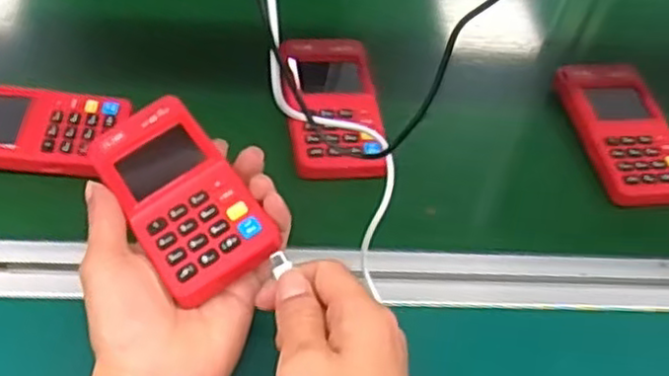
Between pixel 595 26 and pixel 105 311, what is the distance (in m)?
0.66

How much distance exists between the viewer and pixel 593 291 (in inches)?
19.75

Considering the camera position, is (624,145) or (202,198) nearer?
(202,198)

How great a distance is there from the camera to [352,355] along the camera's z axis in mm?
339

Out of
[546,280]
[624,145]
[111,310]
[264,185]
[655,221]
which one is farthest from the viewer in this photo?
[655,221]

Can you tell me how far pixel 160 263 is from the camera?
0.40 meters

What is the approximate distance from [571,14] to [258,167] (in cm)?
55.3

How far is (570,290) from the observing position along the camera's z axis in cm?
50.2

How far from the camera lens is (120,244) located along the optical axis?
40.1cm

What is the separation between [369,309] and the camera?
1.193 feet

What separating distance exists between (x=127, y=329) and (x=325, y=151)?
0.681ft

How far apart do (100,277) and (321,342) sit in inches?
5.01

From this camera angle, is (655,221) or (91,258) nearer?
(91,258)

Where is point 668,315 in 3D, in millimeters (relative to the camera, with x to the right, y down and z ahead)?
(220, 84, 494)

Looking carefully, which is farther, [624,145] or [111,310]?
[624,145]

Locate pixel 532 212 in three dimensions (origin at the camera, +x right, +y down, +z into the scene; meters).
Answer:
(0.270, 0.034, 1.010)

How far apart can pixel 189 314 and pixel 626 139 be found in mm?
360

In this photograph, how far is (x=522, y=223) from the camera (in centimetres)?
102.2

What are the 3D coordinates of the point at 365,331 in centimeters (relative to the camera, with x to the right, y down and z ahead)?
(1.5, 6.9, 35.0)

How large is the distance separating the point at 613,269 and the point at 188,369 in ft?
0.99

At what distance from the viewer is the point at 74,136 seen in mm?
502

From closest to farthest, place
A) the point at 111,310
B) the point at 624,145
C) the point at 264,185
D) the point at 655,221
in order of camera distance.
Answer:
the point at 111,310
the point at 264,185
the point at 624,145
the point at 655,221

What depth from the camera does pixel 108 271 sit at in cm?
38.5
